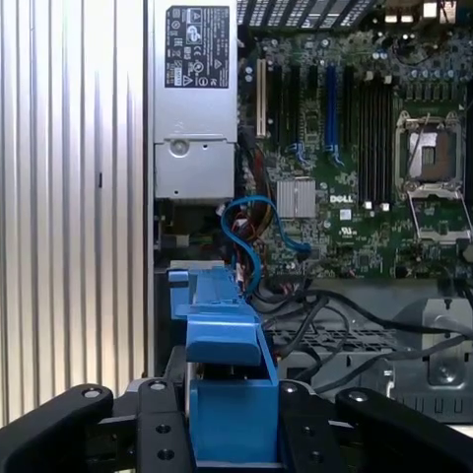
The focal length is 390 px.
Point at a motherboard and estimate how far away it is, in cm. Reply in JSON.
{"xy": [371, 123], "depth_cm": 44.4}
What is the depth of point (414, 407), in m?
0.378
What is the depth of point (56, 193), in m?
0.470
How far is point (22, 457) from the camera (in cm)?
8.8
